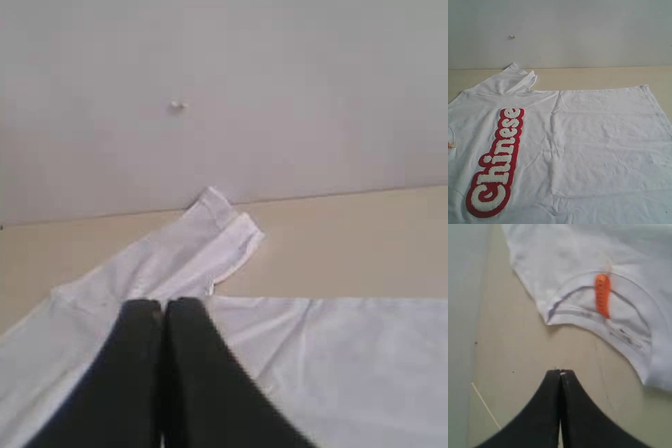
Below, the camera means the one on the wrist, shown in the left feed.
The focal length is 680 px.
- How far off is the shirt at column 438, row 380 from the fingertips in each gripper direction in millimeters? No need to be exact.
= right: 177, down: 208, forward: 255
